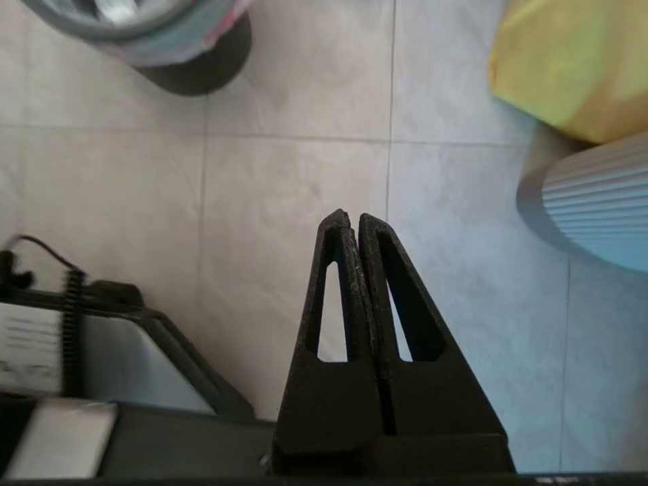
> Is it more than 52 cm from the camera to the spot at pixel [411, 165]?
Yep
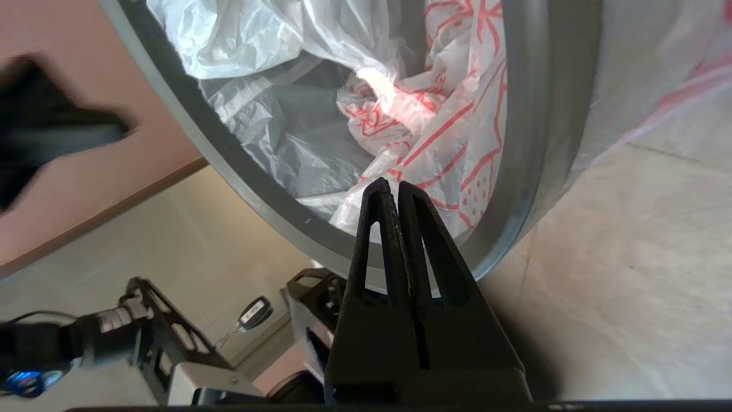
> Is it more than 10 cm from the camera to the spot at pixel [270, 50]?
Yep
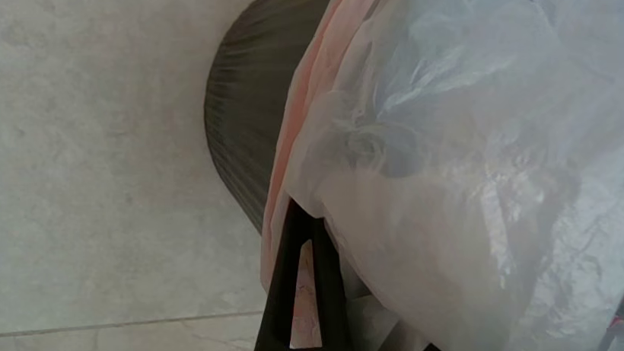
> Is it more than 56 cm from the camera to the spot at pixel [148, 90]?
Nope
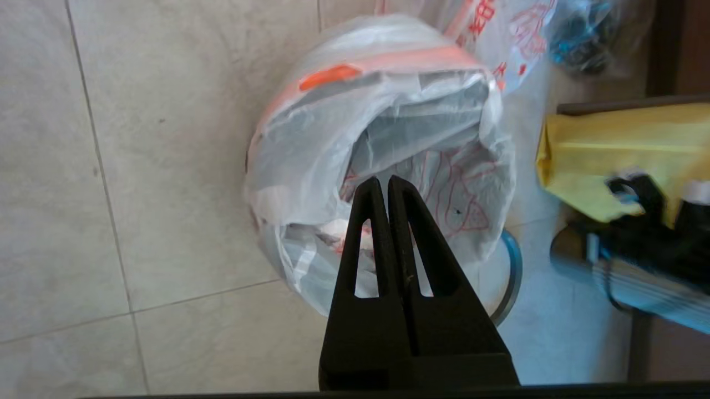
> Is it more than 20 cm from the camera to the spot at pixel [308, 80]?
Yep
